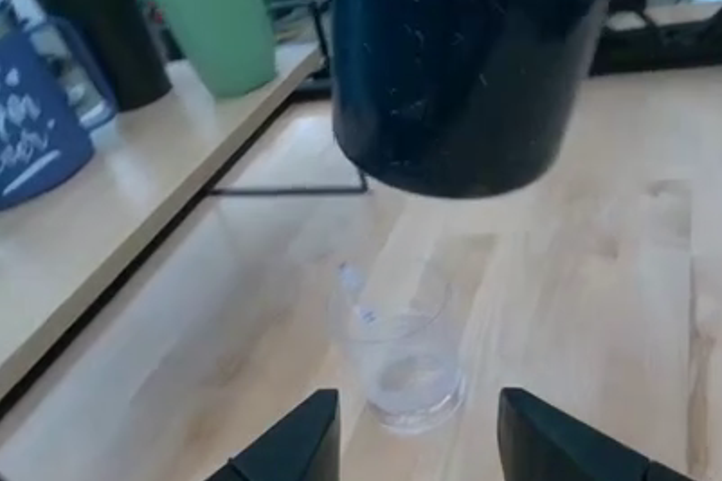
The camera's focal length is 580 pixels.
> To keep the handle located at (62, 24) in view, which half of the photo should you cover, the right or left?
right
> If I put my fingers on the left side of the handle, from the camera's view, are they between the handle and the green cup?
no
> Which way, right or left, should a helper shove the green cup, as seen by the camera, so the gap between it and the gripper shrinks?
right
